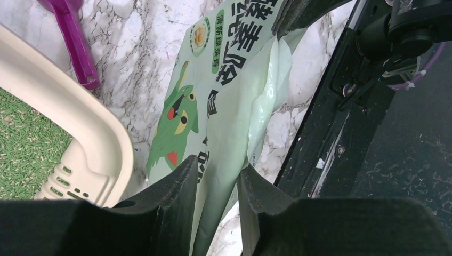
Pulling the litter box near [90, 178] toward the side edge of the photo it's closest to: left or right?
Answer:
left
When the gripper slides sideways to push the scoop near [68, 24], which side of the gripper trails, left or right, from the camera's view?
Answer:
right
